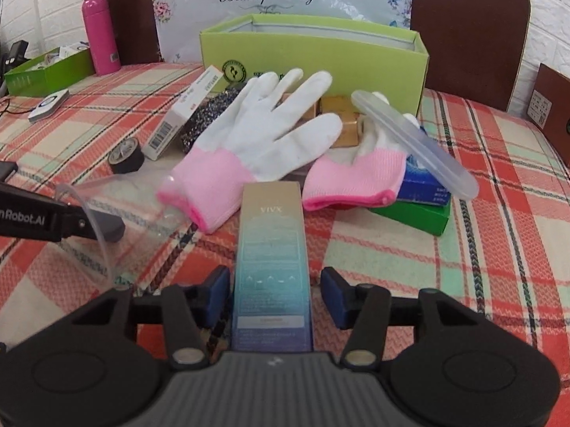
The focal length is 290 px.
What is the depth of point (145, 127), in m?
0.317
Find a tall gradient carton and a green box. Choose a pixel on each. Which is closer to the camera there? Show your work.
Tall gradient carton: at (271, 261), depth ≈ 14.0 cm
Green box: at (313, 52), depth ≈ 29.0 cm
Compare the depths: 14.0 < 29.0
Closer: tall gradient carton
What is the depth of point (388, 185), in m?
0.165
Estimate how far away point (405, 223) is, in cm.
20.3
